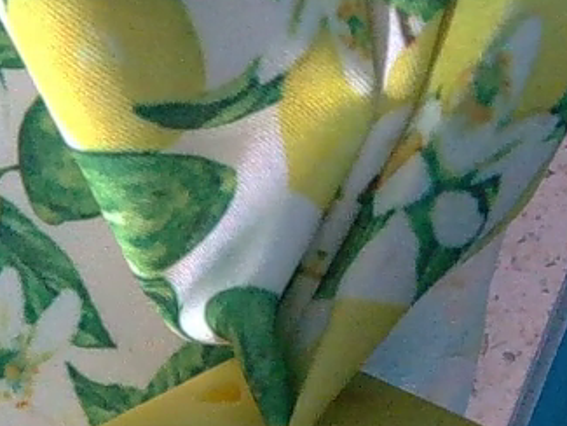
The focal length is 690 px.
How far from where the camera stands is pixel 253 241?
0.070 meters

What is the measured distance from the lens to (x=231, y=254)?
0.230 feet

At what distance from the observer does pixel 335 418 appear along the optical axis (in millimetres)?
75

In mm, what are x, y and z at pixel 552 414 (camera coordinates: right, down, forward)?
(76, 57, 199)

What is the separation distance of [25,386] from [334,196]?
0.248ft

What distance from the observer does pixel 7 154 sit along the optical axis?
105 mm

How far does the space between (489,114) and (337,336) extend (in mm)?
26

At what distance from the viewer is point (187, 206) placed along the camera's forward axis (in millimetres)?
70

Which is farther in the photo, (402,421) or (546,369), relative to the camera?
(546,369)

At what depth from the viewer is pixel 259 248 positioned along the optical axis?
6.9cm

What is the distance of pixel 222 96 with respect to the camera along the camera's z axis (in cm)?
6.8

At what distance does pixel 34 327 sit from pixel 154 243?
2.14 inches

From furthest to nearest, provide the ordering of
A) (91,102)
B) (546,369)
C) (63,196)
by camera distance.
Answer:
1. (546,369)
2. (63,196)
3. (91,102)

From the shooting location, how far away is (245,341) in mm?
70

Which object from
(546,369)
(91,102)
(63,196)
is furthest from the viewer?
(546,369)

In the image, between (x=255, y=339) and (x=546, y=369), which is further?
(x=546, y=369)

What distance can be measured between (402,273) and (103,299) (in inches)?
2.47

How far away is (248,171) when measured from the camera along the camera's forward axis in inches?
2.74

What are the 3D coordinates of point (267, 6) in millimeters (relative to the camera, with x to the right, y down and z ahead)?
(-2, -21, 67)

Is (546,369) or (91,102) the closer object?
(91,102)

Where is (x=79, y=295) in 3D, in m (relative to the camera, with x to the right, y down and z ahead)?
(-0.033, 0.013, 0.114)
